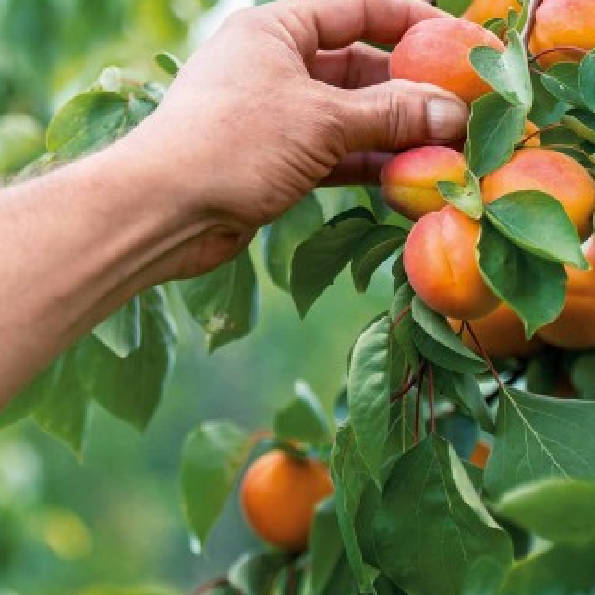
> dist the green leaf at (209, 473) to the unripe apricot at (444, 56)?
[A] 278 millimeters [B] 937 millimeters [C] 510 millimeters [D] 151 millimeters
[A] 278 millimeters
